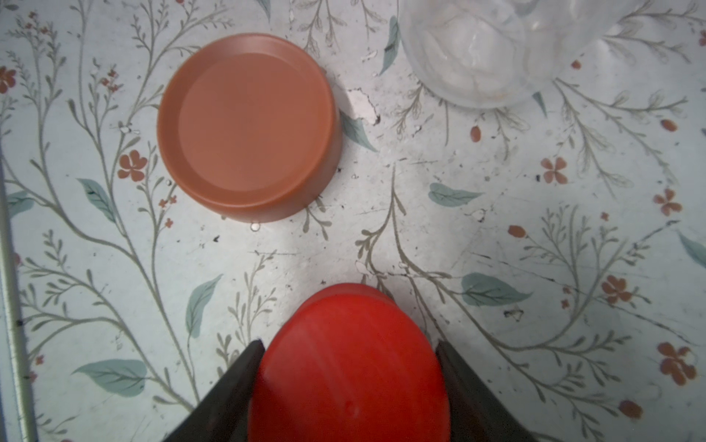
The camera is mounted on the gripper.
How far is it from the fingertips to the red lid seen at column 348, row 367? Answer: 1.7 cm
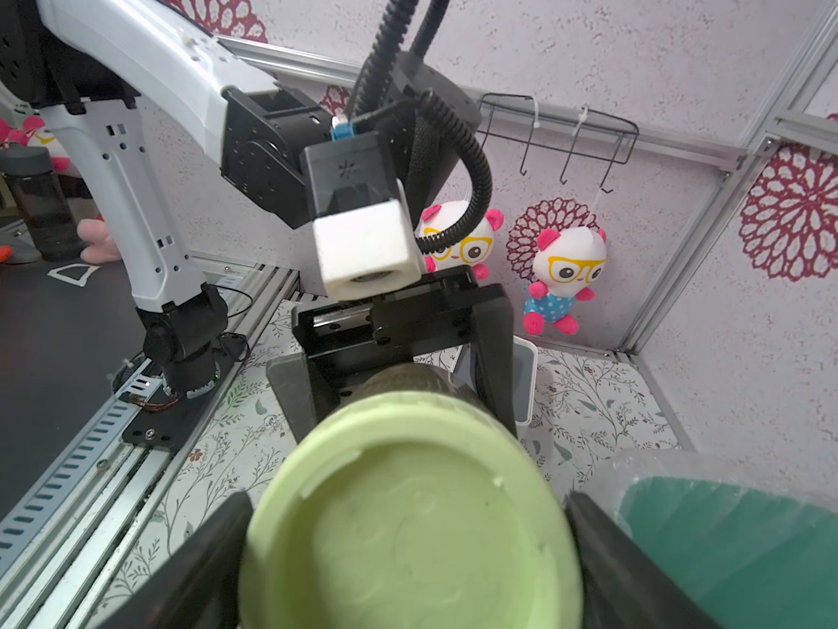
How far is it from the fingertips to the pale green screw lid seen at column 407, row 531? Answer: 1.6 cm
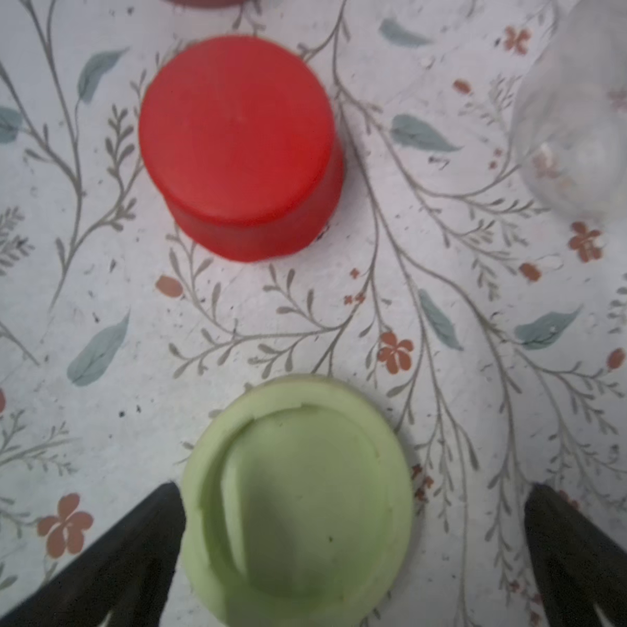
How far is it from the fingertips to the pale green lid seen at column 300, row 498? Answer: 4.4 cm
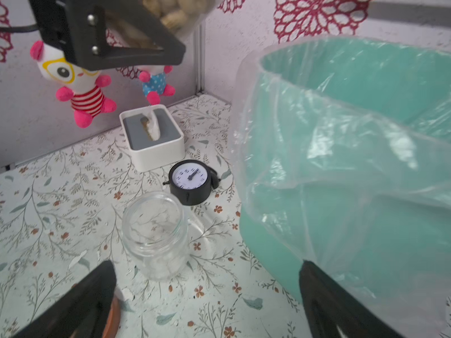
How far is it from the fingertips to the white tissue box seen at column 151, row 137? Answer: 39.4 cm
